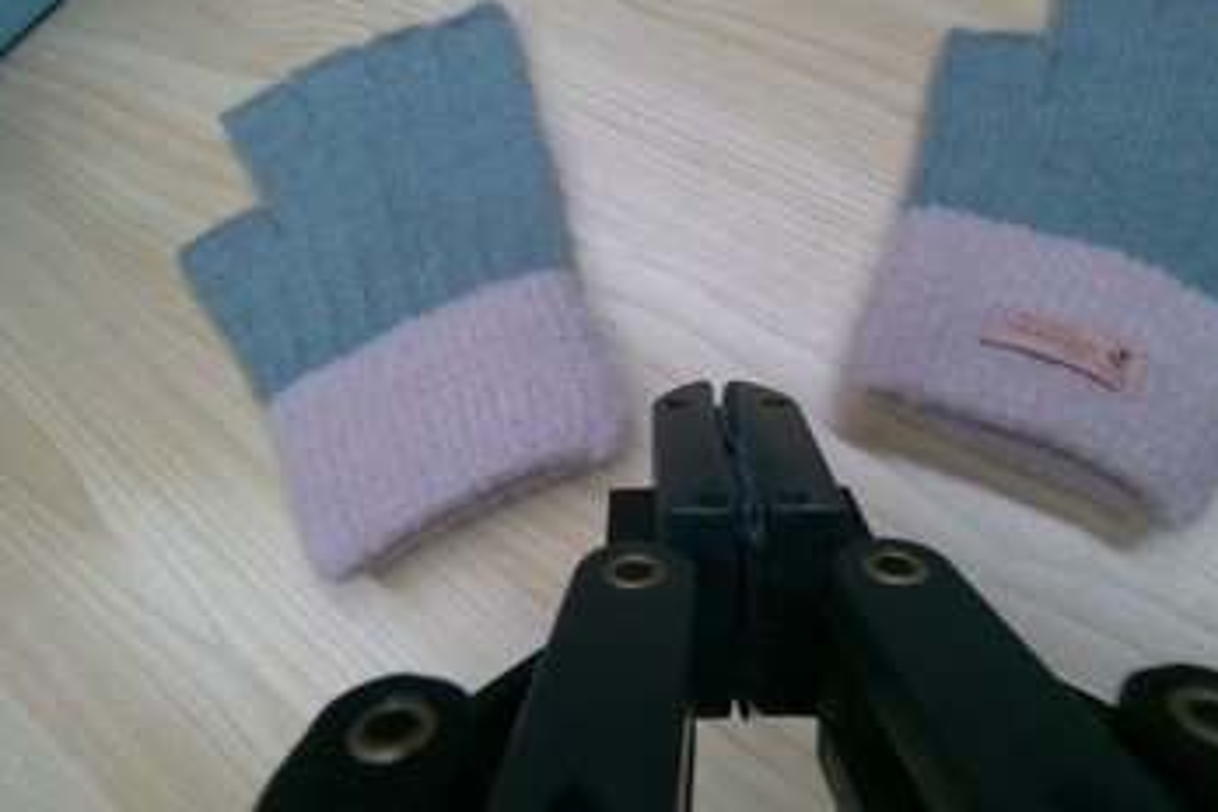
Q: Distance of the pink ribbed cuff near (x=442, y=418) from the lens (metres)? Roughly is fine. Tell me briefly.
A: From the lens, the pink ribbed cuff near (x=442, y=418) is about 0.19 m away.
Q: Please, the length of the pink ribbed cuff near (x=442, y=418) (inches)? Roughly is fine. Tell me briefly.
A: The overall length of the pink ribbed cuff near (x=442, y=418) works out to 3 in.
